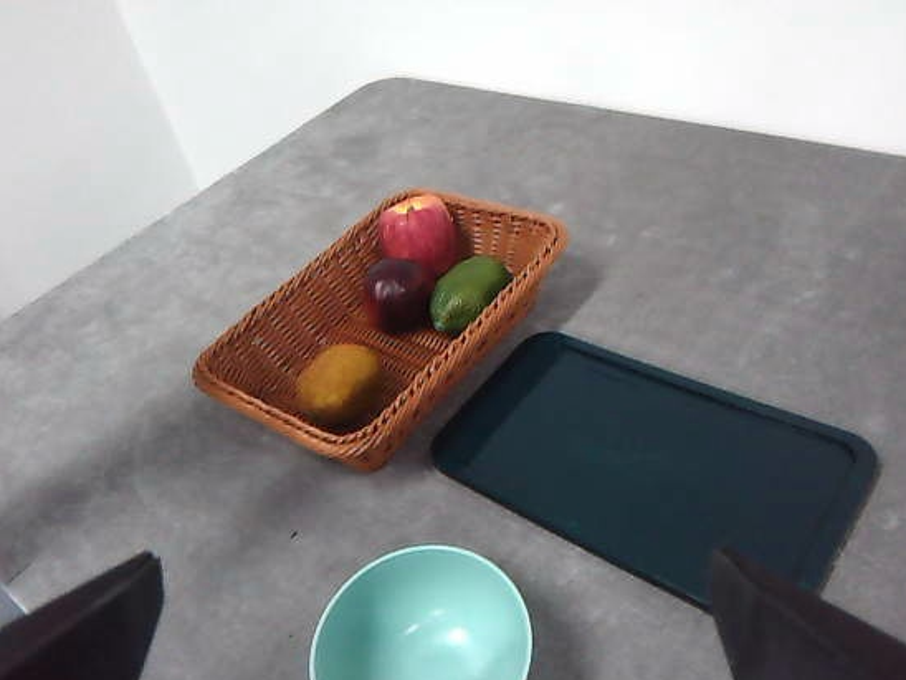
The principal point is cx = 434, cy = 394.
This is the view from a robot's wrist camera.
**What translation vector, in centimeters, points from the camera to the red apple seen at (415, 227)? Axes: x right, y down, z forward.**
[-1.6, -14.4, 63.8]

